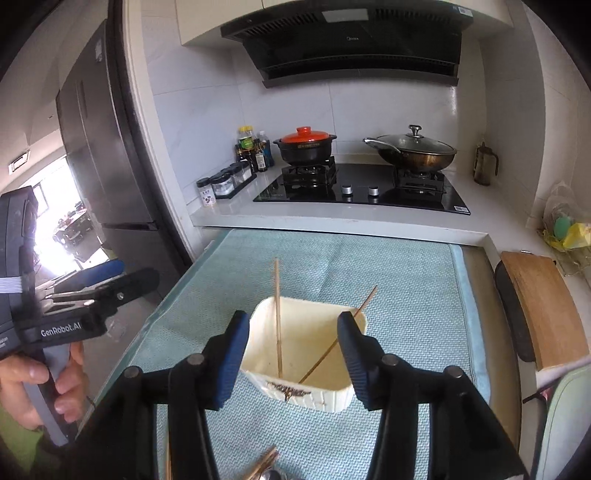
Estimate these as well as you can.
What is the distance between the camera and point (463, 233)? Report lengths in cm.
50.2 centimeters.

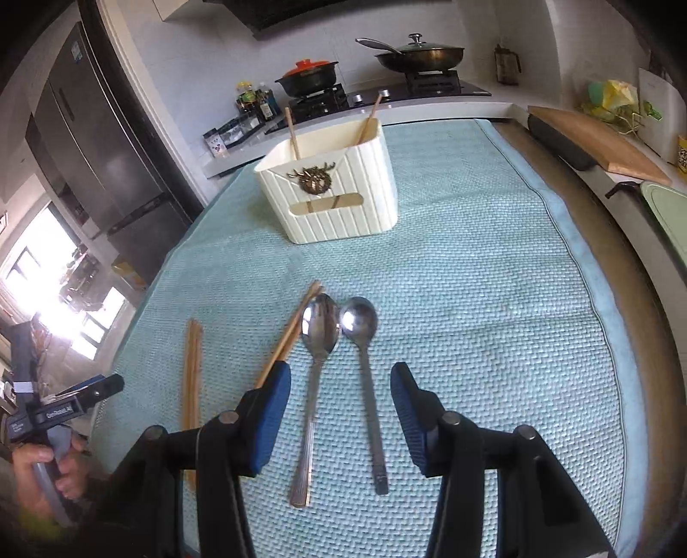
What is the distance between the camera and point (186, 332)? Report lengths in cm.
34.2 centimeters.

